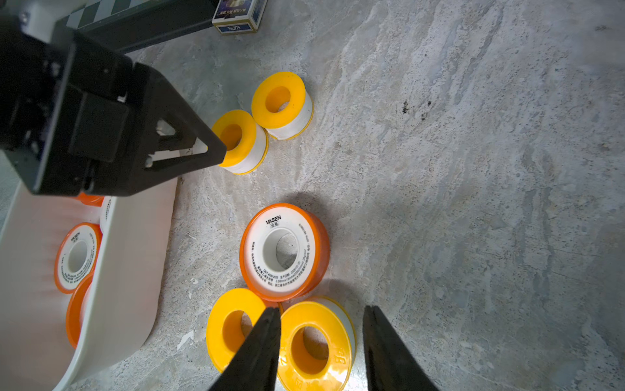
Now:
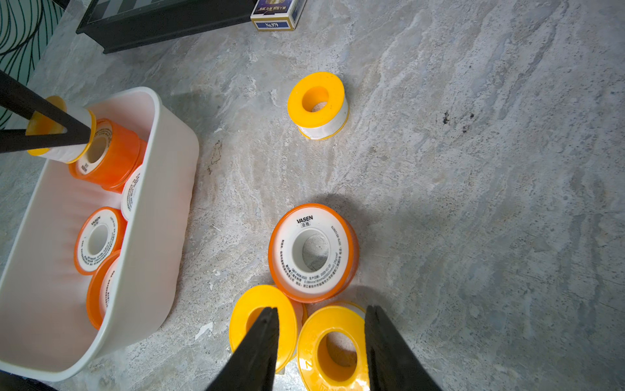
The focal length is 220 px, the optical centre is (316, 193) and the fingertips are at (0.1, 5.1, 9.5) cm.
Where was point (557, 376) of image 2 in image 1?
[516, 346]
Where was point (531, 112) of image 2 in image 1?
[483, 95]
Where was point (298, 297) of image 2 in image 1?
[270, 297]
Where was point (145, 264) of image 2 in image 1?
[120, 279]
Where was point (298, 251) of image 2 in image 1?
[271, 251]
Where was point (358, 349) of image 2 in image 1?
[330, 341]
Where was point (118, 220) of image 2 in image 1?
[97, 236]
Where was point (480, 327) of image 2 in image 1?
[445, 307]
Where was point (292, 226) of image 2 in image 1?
[261, 228]
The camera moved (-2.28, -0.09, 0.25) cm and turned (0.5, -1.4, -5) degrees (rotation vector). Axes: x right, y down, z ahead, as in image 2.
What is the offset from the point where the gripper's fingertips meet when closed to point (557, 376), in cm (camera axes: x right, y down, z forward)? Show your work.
Match in image 1: (516, 346)
Lens distortion: small
With the camera's turn undone = (516, 346) rotated by (-0.5, 1.4, 5) degrees = (513, 370)
Parallax in x = 513 - 557 = -44 px
Pixels from centre = 513 - 316 = 197 px
Depth = (focal length × move right - pixels from centre × move ahead) / parallax = (220 × (-2.28) - 197 × 0.25) / (-44) = (-501.6 - 49.25) / (-44) = -550.85 / (-44) = 12.5 cm
Right of the camera ≈ 13.7 cm
Down from the camera ≈ 9.8 cm
Offset = (right, down, depth) - fingertips = (13.7, 9.8, 12.5) - (0.1, 5.1, 9.5) = (13.6, 4.7, 3.0) cm
Would closing now pinch that exact spot? no
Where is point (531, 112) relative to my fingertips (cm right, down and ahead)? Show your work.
Match in image 1: (483, 95)
Lens distortion: small
With the camera's turn undone = (483, 95) rotated by (-0.5, 1.4, 5) degrees = (499, 111)
Parallax in x = 499 - 531 = -32 px
Pixels from centre = 499 - 316 = 183 px
Depth = (focal length × move right - pixels from centre × move ahead) / parallax = (220 × (-2.28) - 183 × 0.25) / (-32) = (-501.6 - 45.75) / (-32) = -547.35 / (-32) = 17.1 cm
Right of the camera ≈ 16.7 cm
Down from the camera ≈ -5.9 cm
Offset = (right, down, depth) - fingertips = (16.7, -5.9, 17.1) - (0.1, 5.1, 9.5) = (16.6, -11.0, 7.6) cm
Would closing now pinch that exact spot? no
